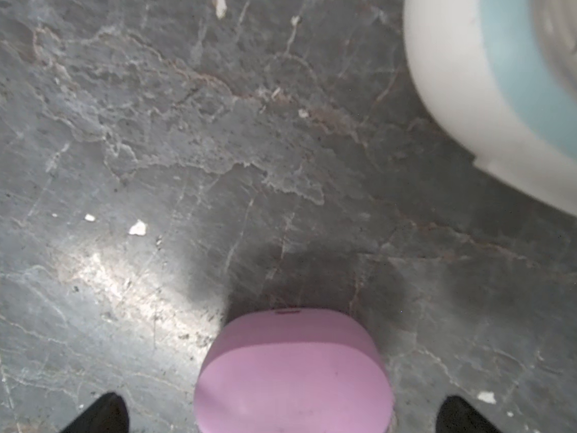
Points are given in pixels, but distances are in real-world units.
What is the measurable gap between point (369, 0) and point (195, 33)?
0.050m

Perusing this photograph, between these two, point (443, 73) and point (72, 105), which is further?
point (72, 105)

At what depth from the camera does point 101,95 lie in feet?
0.341

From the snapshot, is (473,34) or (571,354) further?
(571,354)

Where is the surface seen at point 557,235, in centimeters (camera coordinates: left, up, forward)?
(-8.7, -0.6, 11.1)

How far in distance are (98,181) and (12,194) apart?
30mm

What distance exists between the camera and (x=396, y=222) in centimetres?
11.2

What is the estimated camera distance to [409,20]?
0.270ft

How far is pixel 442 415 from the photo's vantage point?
0.093 m

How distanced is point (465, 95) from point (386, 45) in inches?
1.25

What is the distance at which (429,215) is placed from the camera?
11.1 cm

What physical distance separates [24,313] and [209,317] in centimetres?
6.8

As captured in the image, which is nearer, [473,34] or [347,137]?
[473,34]

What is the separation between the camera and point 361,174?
4.25 inches

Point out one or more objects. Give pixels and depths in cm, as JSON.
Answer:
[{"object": "shut pink charging case", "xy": [293, 386], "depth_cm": 9.6}]

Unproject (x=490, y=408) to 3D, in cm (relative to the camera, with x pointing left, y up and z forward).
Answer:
(-7.6, -6.8, 13.0)

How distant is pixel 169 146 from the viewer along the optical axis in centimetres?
10.7

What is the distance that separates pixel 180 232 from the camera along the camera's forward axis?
4.52 inches
